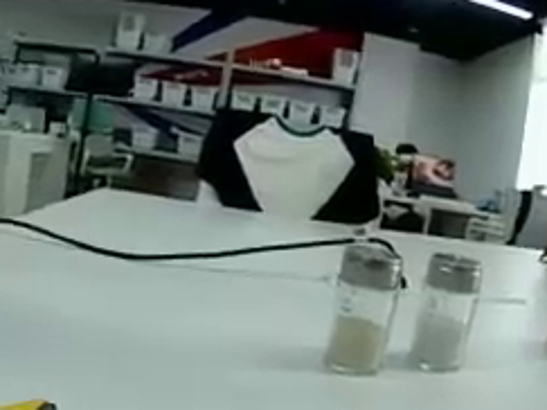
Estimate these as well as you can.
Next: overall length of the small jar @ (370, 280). roughly 9.4cm
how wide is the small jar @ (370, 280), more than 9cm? no
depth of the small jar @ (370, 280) roughly 32.5cm
